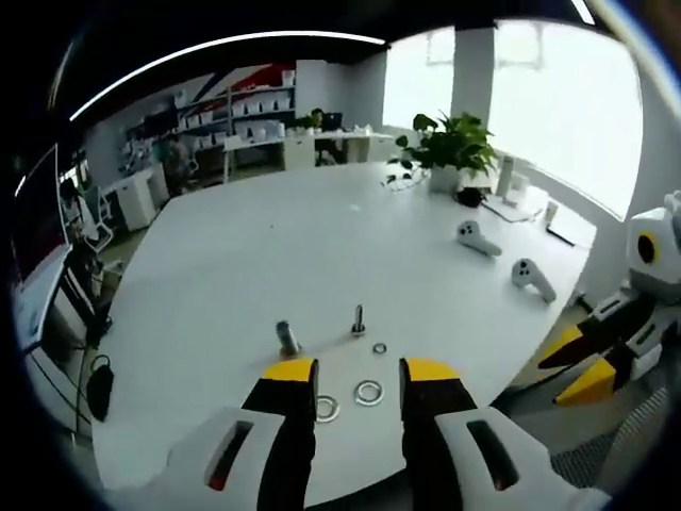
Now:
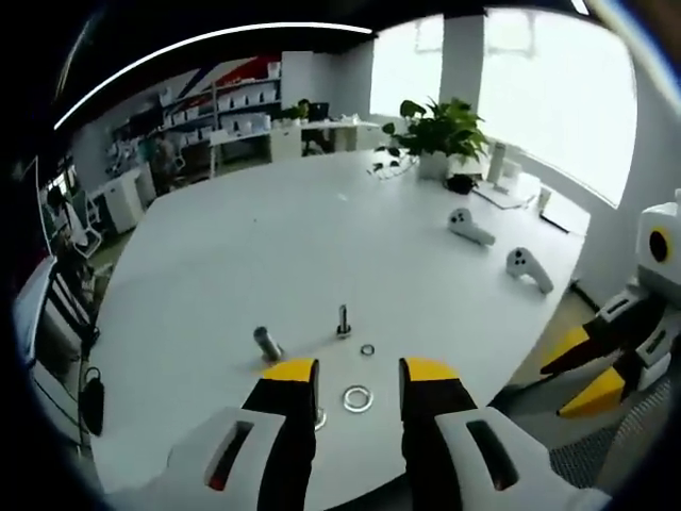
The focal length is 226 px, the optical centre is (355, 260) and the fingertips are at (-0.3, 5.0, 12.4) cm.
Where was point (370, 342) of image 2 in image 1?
[382, 341]
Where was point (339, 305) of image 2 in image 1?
[356, 304]
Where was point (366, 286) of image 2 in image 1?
[379, 290]
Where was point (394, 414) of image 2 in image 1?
[396, 412]
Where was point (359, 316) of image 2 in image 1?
[372, 317]
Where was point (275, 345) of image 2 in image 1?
[294, 340]
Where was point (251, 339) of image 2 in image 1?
[272, 333]
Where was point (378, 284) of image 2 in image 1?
[390, 289]
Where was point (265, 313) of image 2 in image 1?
[282, 312]
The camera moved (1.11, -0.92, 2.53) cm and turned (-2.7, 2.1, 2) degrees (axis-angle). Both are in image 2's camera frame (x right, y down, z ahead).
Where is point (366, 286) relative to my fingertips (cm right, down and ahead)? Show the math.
Match in image 1: (379, 290)
Lens distortion: small
Without the rotation = (379, 290) rotated by (2.7, -2.1, -2) degrees = (371, 278)
Shift in y = 278 - 286 = -8 px, too small to triangulate
Depth by eye ≈ 37.7 cm
Right of the camera ≈ 1.9 cm
Down from the camera ≈ 4.5 cm
Offset = (right, down, depth) - fingertips = (1.9, 4.5, 37.7) - (-0.3, 5.0, 12.4) = (2.2, -0.5, 25.3) cm
Between the fingers? no
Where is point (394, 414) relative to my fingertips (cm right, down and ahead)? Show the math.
Match in image 1: (396, 412)
Lens distortion: too large to triangulate
Depth by eye ≈ 21.5 cm
Right of the camera ≈ 4.5 cm
Down from the camera ≈ 17.9 cm
Offset = (right, down, depth) - fingertips = (4.5, 17.9, 21.5) - (-0.3, 5.0, 12.4) = (4.8, 12.9, 9.1) cm
Between the fingers? no
